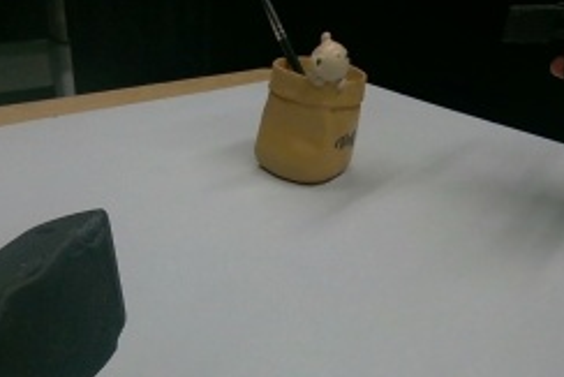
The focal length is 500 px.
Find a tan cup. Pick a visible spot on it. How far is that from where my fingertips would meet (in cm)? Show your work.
Where the fingertips would meet: at (377, 256), depth ≈ 11.2 cm
Tan cup: at (310, 114), depth ≈ 35.8 cm
Ahead = object depth − fingertip depth = 35.8 − 11.2 = 24.6 cm
Right of the fingertips ≈ -2.6 cm
Down from the fingertips ≈ -9.7 cm
Total distance = √(ahead² + right² + down²) = √(24.6² + (-2.6)² + (-9.7)²) = 26.6 cm
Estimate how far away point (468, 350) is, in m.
0.252
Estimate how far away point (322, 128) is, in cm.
36.3
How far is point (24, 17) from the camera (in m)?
1.564
